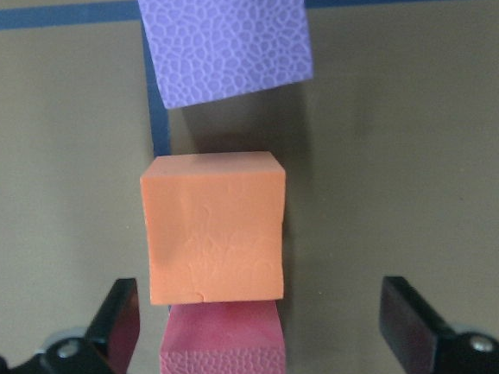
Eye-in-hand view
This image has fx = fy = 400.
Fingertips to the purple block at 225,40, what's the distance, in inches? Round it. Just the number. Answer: 4
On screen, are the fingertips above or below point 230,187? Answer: below
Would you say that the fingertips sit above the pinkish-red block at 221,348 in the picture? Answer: yes
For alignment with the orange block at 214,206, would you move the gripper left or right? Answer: left
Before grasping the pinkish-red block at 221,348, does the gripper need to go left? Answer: yes
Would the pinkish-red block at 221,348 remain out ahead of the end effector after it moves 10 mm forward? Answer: yes
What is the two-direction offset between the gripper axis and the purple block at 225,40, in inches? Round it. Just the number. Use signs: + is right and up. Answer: -1, 4
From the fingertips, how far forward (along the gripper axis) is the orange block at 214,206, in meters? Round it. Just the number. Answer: 0.02
